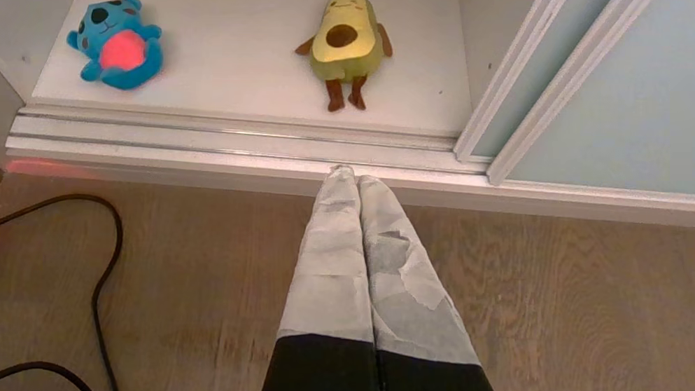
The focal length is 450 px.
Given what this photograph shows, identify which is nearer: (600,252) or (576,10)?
(576,10)

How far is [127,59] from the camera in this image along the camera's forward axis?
0.711m

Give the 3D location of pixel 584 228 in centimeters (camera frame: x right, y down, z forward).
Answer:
(41.8, 6.0, 82.7)

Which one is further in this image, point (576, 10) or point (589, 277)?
point (589, 277)

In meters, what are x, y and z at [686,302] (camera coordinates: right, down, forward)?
(0.568, 0.180, 0.787)

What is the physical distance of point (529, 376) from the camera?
0.695 m

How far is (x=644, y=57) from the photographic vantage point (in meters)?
0.520

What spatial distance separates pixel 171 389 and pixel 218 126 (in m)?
0.418

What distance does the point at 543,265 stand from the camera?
783mm

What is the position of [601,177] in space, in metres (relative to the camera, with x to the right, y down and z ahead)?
(0.395, -0.027, 0.732)

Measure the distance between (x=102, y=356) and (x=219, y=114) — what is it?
1.381 feet

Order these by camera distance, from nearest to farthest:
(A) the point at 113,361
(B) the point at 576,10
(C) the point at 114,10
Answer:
1. (B) the point at 576,10
2. (A) the point at 113,361
3. (C) the point at 114,10

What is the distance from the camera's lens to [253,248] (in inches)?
28.92

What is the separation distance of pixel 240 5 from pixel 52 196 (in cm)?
49.5

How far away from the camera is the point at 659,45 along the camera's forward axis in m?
0.507

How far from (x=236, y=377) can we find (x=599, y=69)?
0.616m

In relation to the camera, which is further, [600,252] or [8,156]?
[600,252]

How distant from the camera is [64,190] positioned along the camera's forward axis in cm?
74.1

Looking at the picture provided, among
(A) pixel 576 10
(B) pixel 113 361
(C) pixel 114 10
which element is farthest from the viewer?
(C) pixel 114 10

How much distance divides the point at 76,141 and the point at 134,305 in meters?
0.289

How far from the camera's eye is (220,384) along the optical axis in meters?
0.633

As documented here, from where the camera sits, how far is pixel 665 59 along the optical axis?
52.5 cm

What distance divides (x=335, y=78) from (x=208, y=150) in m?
0.242
